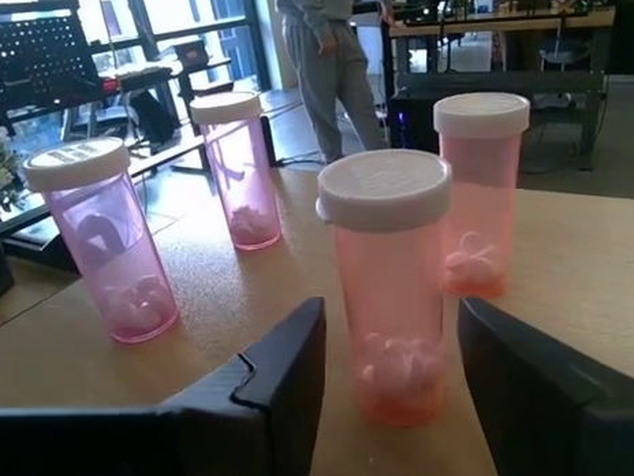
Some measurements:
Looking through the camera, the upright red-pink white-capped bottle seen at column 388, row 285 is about 8.5 centimetres away.
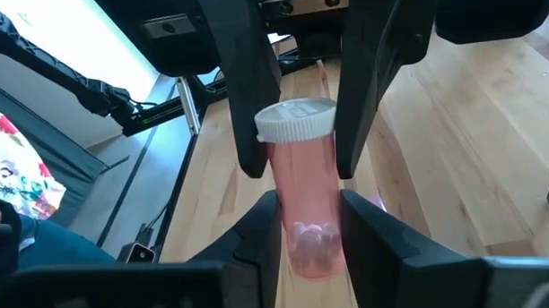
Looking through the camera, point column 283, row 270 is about 36.7 centimetres away.
